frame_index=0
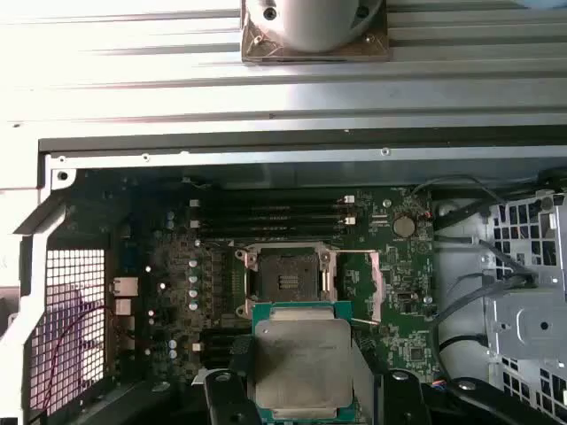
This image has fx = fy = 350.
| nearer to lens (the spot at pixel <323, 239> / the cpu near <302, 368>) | cpu near <302, 368> |
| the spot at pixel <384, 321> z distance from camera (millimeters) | 338 |
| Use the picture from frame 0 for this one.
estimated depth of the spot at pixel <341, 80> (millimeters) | 380 |
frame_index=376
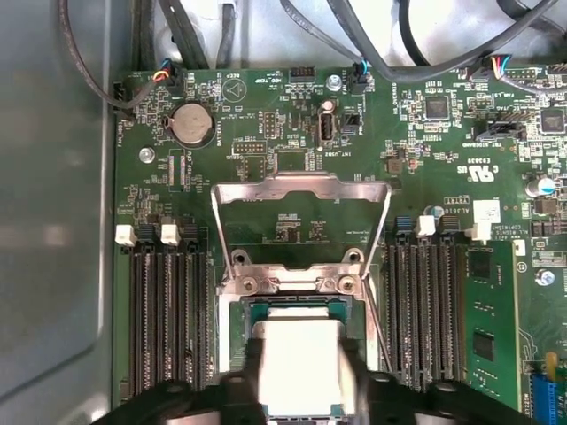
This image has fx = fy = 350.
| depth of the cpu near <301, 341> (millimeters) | 158 |
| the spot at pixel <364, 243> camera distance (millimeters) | 172 |
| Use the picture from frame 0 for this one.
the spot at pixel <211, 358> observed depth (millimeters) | 333 |
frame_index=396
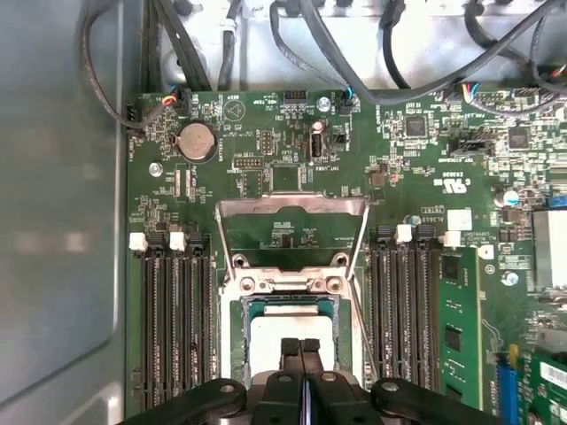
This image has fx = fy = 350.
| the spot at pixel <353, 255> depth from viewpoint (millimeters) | 188 |
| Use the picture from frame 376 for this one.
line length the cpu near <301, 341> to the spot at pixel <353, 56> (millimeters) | 149 |
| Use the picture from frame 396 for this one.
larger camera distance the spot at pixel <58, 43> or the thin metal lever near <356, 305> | thin metal lever near <356, 305> |
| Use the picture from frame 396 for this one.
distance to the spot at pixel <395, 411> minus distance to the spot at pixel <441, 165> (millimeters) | -97 |
